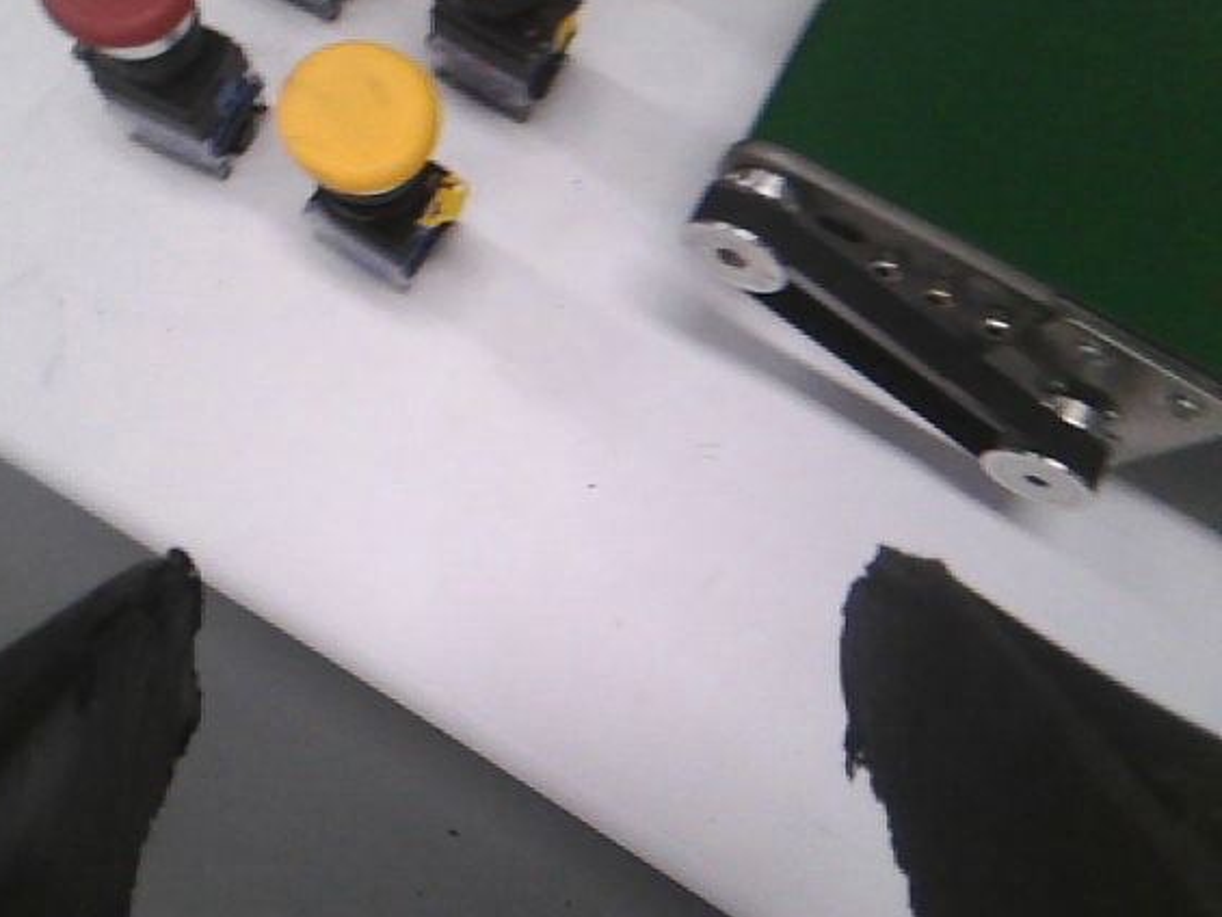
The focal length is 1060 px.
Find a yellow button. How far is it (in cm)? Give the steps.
Location: (360, 113)
Edges: (277, 117), (440, 117)
Size in pixels = 440 - 277 = 163 px
Real size ≈ 3.7 cm
Distance = focal length · real size / size in pixels = 1060 · 3.7 / 163 = 24.1 cm
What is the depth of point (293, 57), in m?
0.33
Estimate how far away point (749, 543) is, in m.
0.30
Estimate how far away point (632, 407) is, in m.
0.31
